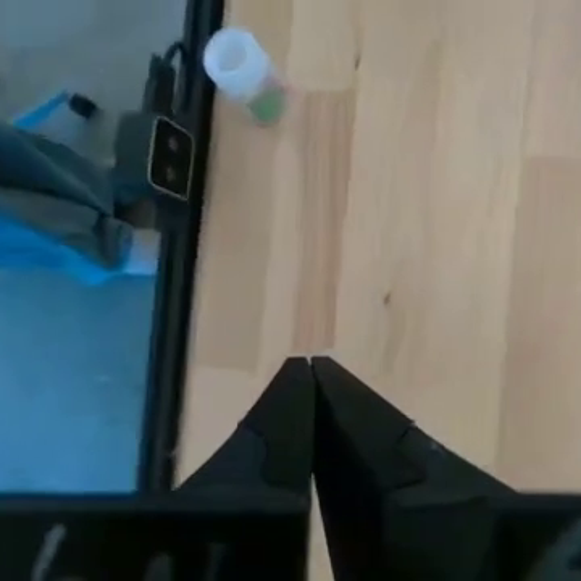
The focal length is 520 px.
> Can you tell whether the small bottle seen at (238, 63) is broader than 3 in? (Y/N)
N
